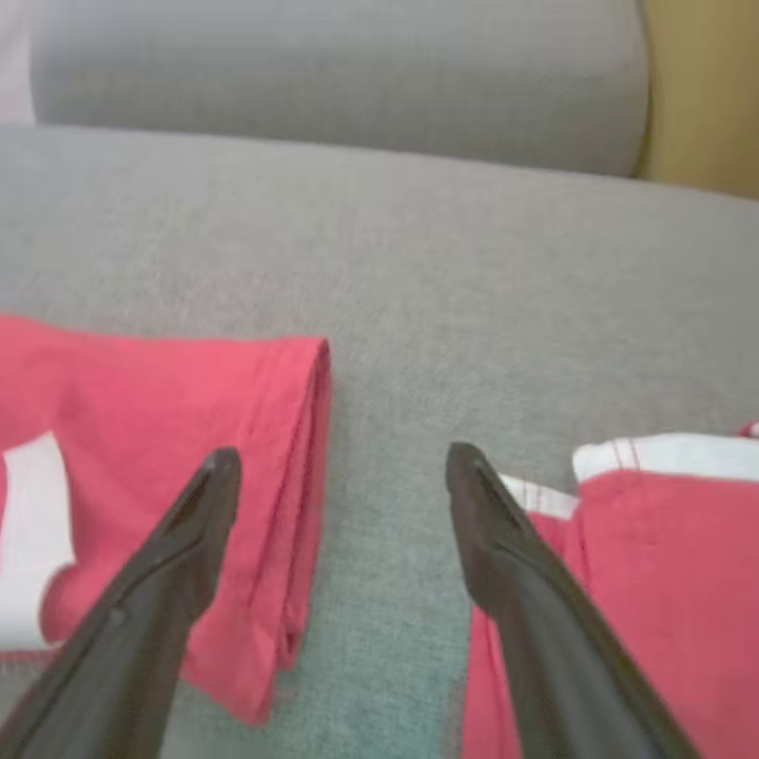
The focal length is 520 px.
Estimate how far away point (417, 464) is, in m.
0.18
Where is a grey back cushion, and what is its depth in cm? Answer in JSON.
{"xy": [337, 62], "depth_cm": 40.8}
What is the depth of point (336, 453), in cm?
17.8
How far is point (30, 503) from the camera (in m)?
0.14
